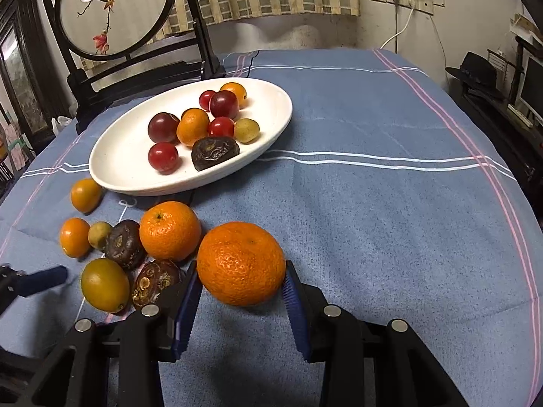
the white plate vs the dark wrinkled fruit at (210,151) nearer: dark wrinkled fruit
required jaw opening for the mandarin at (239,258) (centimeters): 4.3
